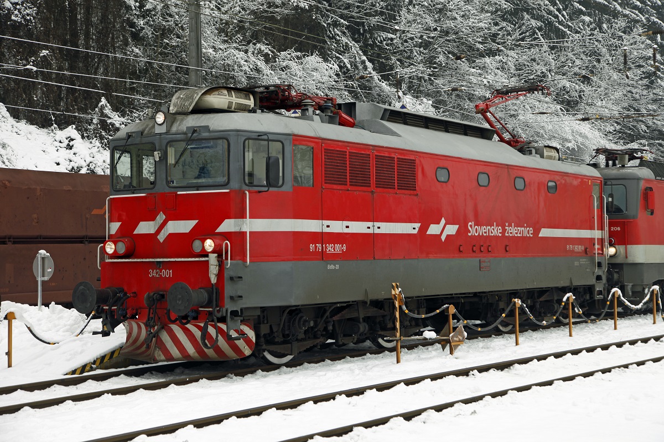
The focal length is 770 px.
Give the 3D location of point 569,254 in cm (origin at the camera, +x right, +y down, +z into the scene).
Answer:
(540, 77, 1755)

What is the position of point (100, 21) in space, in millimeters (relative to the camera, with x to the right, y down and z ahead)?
(-8467, -7311, 28312)

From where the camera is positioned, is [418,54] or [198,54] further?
[418,54]

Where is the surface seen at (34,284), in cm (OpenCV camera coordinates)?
(-669, 142, 1734)

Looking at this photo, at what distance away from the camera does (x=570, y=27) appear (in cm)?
4688

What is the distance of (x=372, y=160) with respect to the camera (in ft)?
41.1

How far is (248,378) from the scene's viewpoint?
10883 millimetres

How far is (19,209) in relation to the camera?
17.1 metres

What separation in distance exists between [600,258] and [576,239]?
1.20 m

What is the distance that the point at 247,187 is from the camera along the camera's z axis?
1078 centimetres

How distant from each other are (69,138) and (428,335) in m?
17.1

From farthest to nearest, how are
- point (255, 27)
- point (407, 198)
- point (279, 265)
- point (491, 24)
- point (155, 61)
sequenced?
point (491, 24) > point (255, 27) > point (155, 61) > point (407, 198) > point (279, 265)

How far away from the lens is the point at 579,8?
48906 millimetres

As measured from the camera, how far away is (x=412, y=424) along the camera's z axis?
26.9 feet

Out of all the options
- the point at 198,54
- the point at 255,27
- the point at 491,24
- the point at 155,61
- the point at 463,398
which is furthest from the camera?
the point at 491,24

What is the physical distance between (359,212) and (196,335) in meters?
3.26

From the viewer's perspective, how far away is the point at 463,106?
121 ft

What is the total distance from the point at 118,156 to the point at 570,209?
10.6m

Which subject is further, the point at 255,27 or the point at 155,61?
the point at 255,27

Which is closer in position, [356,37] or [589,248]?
[589,248]

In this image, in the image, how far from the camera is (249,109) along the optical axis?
11.9m

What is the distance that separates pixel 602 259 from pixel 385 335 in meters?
7.78

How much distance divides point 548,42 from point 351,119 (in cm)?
2763
